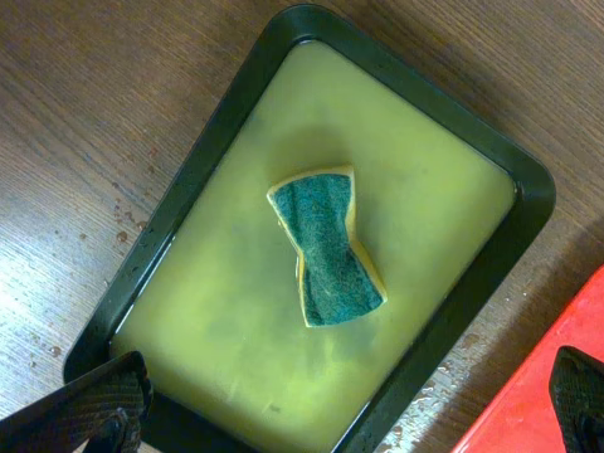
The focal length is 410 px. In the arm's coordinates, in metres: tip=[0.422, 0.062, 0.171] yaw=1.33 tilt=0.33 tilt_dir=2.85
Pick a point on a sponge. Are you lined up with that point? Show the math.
Sponge: pixel (342, 291)
Going straight down, the gripper lands at: (348, 253)
Gap right in the image: about -0.003 m
Gap up in the image: about -0.022 m
Image right, in the arm's axes = (cos(yaw), sin(yaw)) = (cos(1.33), sin(1.33)) = (0.238, 0.971)
Image up, in the arm's axes = (-sin(yaw), cos(yaw)) = (-0.971, 0.238)
Move = gap right * image right + gap up * image up = -0.003 * (0.238, 0.971) + (-0.022) * (-0.971, 0.238) = (0.021, -0.008) m
Target = tip + move = (0.422, 0.062) + (0.021, -0.008) = (0.443, 0.054) m
Length of the move = sqrt(0.021^2 + (-0.008)^2) = 0.022 m
Lined up (within 0.02 m)? 0.022 >= 0.02, so no
